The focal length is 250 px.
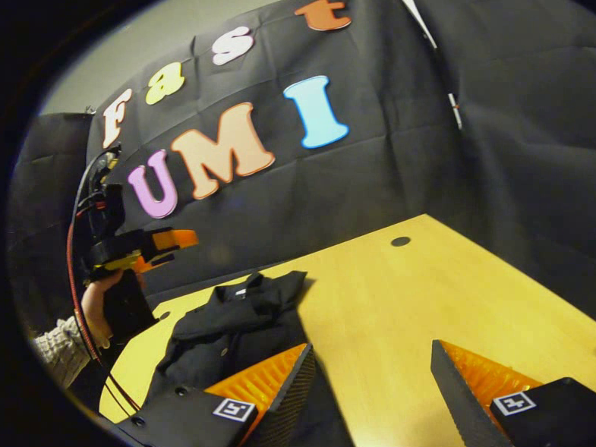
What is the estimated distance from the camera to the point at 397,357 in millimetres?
249

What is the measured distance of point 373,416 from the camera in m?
0.178

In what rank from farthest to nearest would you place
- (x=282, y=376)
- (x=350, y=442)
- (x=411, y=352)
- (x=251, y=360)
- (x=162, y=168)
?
(x=162, y=168), (x=251, y=360), (x=411, y=352), (x=350, y=442), (x=282, y=376)

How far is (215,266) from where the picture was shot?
98.5cm

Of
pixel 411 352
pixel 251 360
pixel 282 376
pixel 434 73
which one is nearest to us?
pixel 282 376

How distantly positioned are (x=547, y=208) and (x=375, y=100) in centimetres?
68.2

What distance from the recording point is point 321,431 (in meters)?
0.178

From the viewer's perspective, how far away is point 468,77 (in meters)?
0.588

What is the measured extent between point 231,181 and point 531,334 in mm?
942

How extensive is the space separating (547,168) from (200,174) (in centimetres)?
115.7

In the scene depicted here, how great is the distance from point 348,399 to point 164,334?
0.584m

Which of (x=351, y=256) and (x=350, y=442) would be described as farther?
(x=351, y=256)

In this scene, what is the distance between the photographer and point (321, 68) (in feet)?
2.434

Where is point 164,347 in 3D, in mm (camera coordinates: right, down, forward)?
(-371, 324, 498)

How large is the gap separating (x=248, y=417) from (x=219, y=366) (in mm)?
376

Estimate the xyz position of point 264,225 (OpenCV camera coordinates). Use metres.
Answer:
(-0.122, 0.006, 0.907)

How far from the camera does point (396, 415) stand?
166 millimetres

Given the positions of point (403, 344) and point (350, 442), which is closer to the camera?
point (350, 442)

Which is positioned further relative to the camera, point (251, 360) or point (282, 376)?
point (251, 360)

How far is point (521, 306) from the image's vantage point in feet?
0.694

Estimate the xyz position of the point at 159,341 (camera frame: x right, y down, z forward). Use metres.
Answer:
(-0.411, 0.330, 0.540)

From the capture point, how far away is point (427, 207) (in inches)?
30.82

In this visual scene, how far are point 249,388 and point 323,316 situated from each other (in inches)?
13.70
